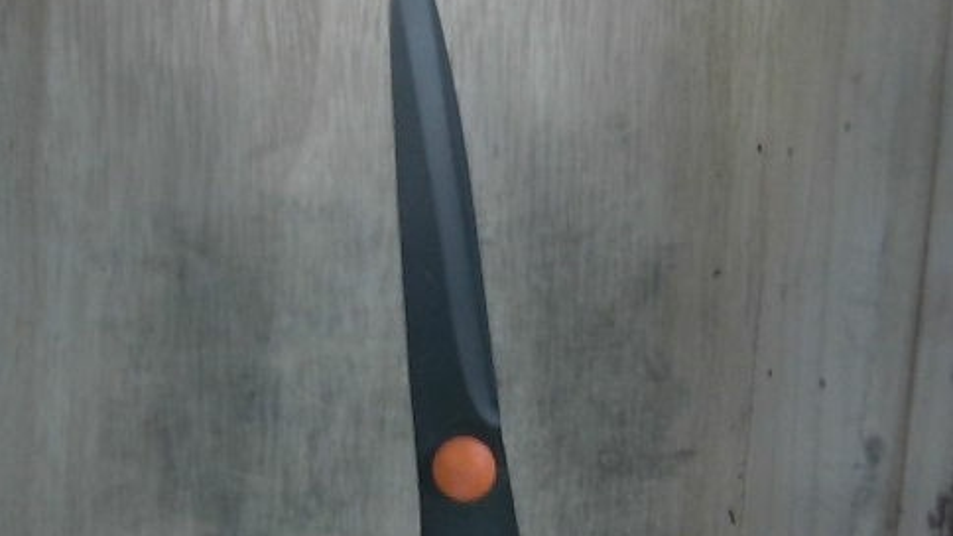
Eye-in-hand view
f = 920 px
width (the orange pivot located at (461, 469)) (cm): 1.0
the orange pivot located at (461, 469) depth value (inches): 5.6
